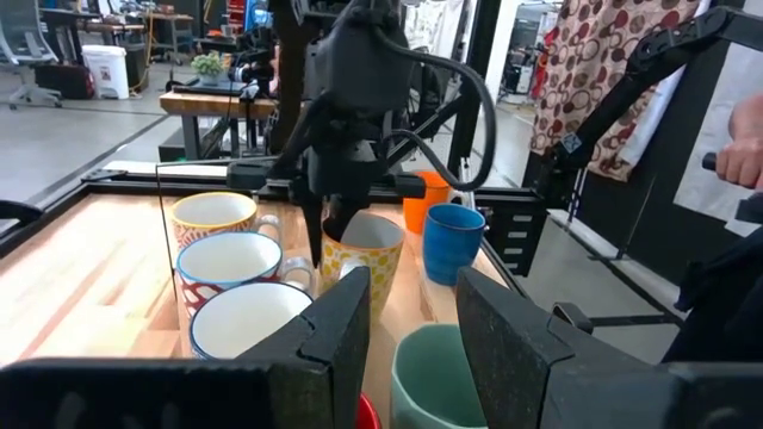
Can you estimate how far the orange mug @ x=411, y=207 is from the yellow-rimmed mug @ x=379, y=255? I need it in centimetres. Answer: 34.2 cm
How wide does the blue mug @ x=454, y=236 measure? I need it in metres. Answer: 0.081 m
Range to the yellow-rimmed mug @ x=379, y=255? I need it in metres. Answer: 0.365 m
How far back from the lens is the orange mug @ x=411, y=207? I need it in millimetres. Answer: 699 mm
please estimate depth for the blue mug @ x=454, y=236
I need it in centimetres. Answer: 53.8 cm
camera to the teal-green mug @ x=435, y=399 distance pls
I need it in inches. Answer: 12.3 in
